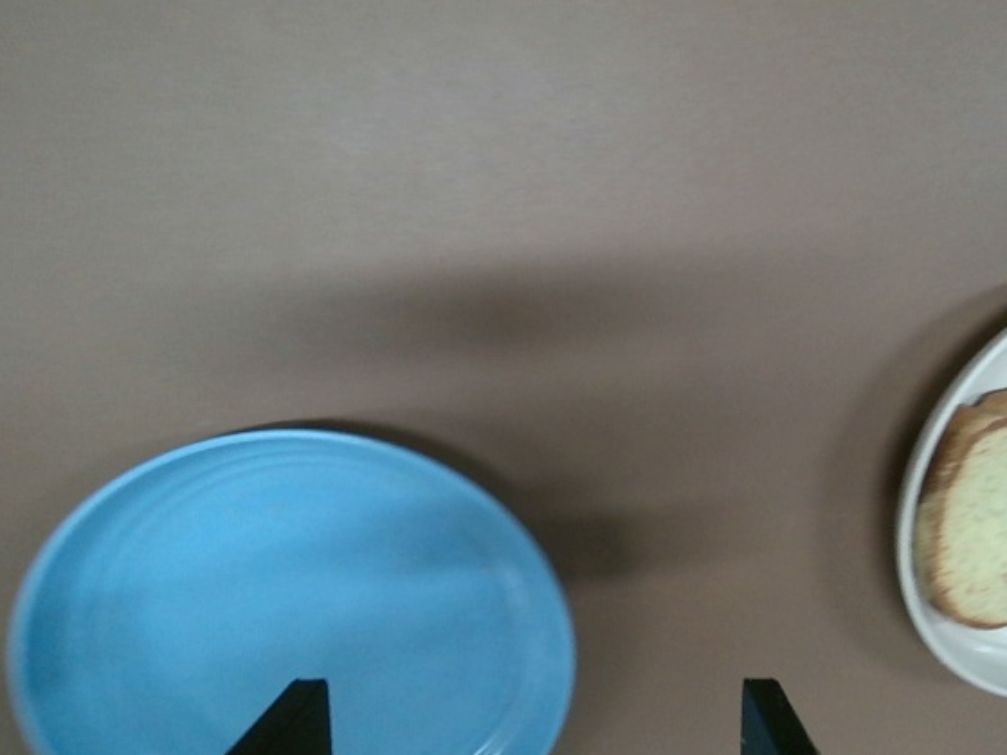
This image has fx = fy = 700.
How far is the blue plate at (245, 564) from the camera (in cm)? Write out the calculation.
True size ≈ 19.7 cm
Edge pixels: (22, 589), (569, 689)
Apparent size = √((569 − 22)² + (689 − 589)²) = 556 px
Depth = focal length × true size / apparent size = 700 × 19.7 / 556 = 24.8 cm
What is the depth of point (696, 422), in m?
0.282
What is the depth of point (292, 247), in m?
0.242
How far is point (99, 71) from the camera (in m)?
0.219
